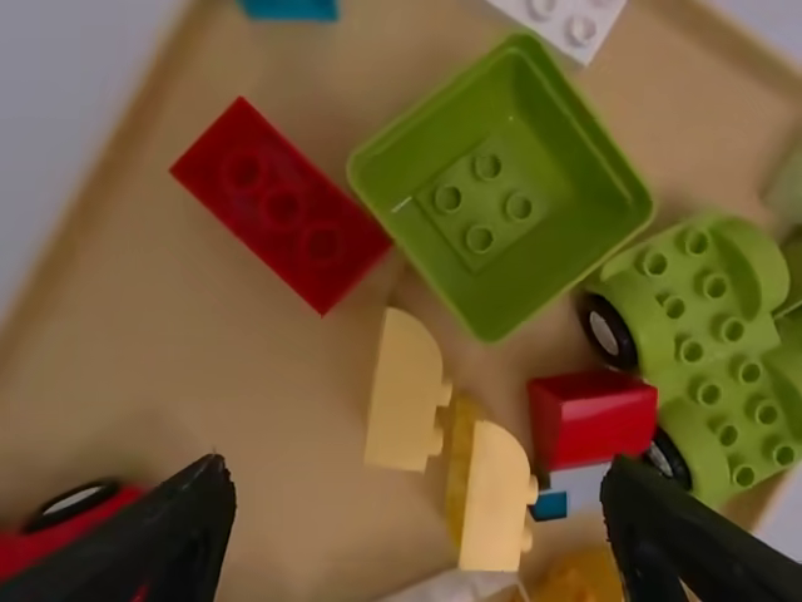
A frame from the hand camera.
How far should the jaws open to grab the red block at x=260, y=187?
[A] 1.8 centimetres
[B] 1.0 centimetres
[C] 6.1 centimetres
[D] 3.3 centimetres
[D] 3.3 centimetres
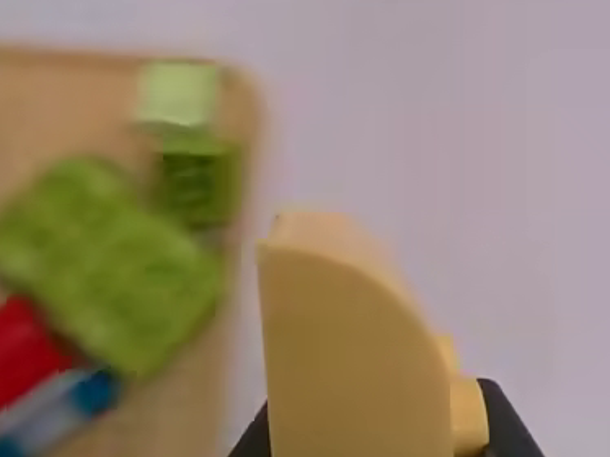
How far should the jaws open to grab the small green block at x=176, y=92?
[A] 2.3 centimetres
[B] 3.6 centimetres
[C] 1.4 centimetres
[B] 3.6 centimetres
